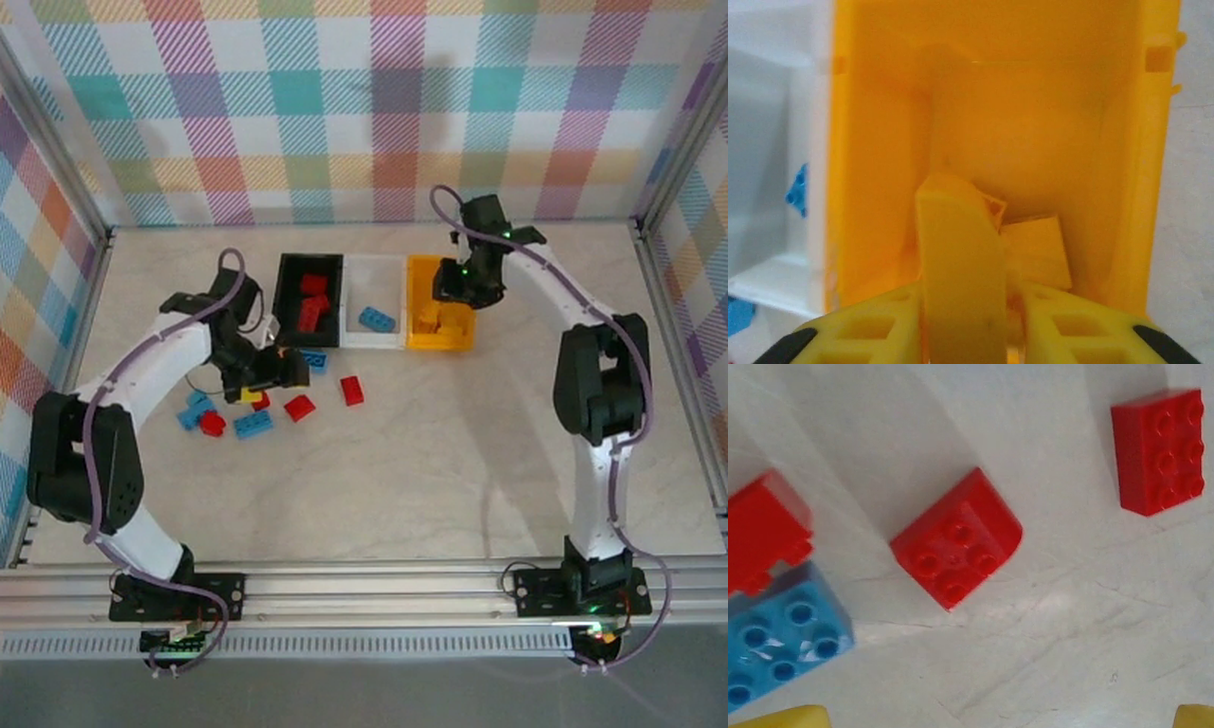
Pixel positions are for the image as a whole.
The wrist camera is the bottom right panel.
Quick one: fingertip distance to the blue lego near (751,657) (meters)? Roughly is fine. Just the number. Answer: 0.10
